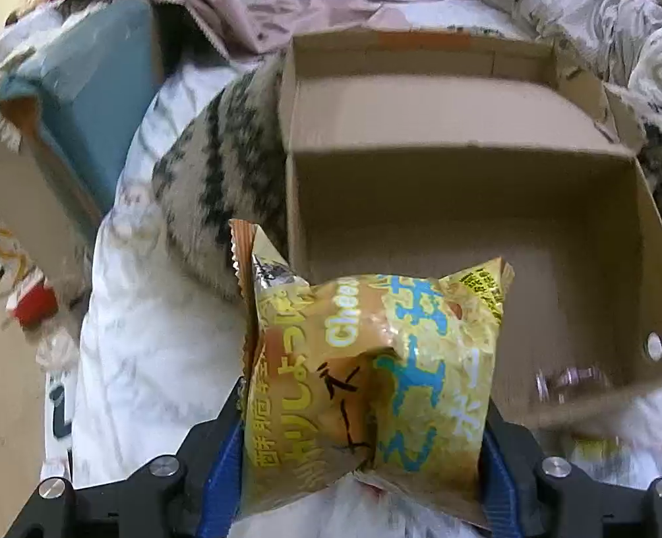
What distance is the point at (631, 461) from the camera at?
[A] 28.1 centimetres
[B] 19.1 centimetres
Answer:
B
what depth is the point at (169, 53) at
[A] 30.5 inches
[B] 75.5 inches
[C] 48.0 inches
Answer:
A
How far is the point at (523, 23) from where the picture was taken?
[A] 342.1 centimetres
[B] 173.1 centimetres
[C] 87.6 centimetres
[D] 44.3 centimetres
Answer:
C
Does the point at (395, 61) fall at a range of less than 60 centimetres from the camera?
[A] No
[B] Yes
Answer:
B
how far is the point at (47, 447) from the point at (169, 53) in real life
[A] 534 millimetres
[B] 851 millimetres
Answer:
B
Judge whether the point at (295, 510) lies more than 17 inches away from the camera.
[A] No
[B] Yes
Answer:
A
